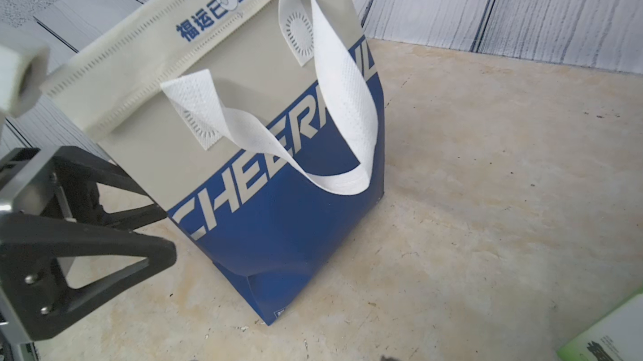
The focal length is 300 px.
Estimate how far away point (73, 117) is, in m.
0.143
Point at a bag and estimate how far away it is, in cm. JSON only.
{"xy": [239, 58], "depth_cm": 18.2}
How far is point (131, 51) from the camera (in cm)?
15.2
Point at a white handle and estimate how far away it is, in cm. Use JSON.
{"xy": [212, 120], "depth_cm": 17.0}
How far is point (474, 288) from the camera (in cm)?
27.3
